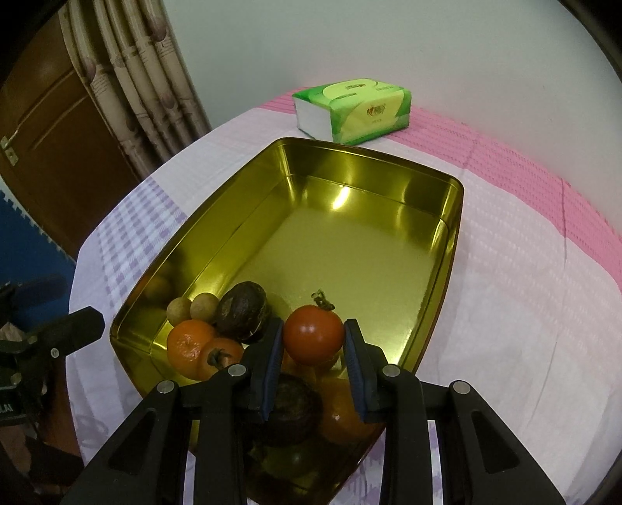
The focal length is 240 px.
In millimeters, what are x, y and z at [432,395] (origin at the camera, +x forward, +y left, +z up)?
(67, -42, -46)

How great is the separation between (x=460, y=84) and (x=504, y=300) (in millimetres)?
335

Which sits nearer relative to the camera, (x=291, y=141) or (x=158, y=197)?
(x=291, y=141)

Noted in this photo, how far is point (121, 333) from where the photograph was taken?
13.2 cm

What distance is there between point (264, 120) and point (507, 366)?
46.0 cm

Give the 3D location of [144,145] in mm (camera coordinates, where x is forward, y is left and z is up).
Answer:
(764, 729, 517)

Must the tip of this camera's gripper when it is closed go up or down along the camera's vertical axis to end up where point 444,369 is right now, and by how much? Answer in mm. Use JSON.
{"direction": "down", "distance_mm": 33}

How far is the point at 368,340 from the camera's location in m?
0.148

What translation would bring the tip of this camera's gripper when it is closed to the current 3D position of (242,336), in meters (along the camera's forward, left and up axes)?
(0.013, 0.045, -0.009)

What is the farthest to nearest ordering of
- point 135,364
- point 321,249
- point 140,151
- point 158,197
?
point 140,151 > point 158,197 > point 321,249 > point 135,364

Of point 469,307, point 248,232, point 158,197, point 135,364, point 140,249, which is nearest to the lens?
point 135,364

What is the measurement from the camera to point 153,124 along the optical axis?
73.8 centimetres

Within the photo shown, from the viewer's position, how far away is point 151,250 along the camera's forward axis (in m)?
0.225

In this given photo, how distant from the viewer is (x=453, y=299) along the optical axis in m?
0.153

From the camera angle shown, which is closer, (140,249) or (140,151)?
(140,249)

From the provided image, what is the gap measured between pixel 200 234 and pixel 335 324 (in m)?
0.134

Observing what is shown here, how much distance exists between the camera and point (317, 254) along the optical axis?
0.189m

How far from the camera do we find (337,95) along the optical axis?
23.0 cm

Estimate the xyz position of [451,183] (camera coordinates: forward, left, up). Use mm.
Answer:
(152, -106, 61)

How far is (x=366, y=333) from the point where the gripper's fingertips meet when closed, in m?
0.042

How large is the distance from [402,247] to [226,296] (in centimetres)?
13.6

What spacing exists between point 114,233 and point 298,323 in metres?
0.336

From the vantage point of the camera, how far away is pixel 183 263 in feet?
0.572

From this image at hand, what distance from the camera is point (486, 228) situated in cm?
18.0

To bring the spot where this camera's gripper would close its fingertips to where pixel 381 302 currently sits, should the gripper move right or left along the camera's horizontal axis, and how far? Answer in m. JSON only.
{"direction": "right", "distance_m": 0.047}

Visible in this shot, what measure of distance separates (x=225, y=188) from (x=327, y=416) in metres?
0.179
